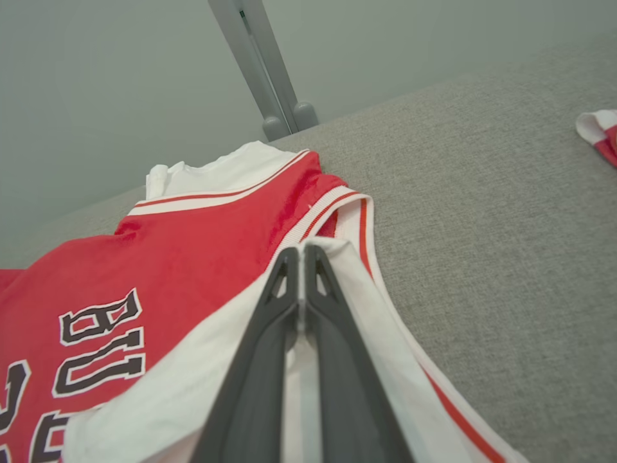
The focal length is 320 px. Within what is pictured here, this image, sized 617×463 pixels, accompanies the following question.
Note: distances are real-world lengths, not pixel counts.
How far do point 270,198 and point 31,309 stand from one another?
0.612 ft

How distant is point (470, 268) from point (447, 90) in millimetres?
166

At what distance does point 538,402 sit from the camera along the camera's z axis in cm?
10.9

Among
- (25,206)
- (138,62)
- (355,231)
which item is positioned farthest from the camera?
(25,206)

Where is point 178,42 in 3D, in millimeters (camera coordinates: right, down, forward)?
(-191, -279, 446)

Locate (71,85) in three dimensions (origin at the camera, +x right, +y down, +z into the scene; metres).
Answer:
(-0.370, -0.228, 0.459)

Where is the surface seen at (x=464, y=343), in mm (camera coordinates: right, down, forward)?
(61, 44, 127)

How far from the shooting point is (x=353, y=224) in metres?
0.178

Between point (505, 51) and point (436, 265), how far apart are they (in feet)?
1.731

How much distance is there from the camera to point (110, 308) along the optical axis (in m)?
0.185

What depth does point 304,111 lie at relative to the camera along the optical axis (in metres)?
0.567

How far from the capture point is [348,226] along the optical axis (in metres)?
0.177

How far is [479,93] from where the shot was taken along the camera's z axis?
233mm

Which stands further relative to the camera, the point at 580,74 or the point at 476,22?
the point at 476,22

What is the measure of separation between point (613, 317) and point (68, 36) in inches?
24.08

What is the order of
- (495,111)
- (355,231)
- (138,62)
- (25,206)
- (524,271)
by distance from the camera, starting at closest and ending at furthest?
1. (524,271)
2. (355,231)
3. (495,111)
4. (138,62)
5. (25,206)

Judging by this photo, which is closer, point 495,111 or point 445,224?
point 445,224

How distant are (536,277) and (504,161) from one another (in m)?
0.076

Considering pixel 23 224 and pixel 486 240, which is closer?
pixel 486 240

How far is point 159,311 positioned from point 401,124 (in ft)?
0.674

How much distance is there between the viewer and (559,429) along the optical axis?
0.338 feet

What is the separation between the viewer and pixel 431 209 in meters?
0.173

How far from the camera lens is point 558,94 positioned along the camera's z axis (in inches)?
8.18
